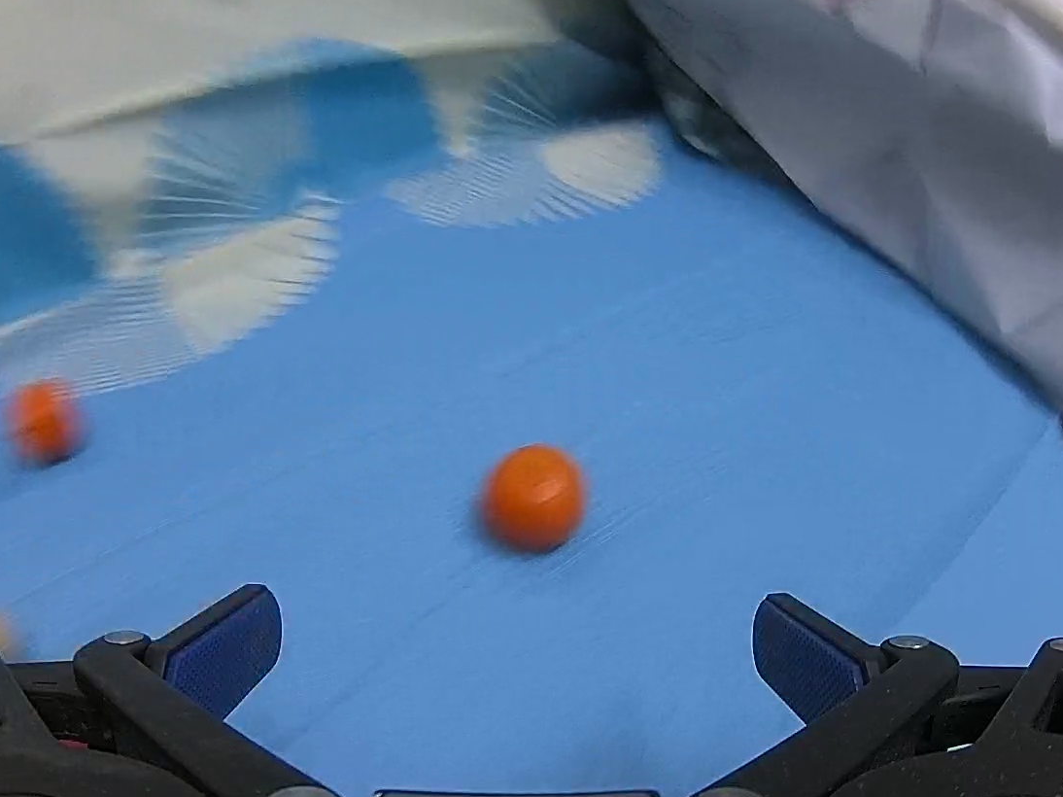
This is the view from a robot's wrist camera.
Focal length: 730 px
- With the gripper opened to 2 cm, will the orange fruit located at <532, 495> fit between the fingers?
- no
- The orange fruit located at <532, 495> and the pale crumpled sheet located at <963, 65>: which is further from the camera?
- the pale crumpled sheet
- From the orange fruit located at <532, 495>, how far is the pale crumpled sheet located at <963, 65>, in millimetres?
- 367 mm
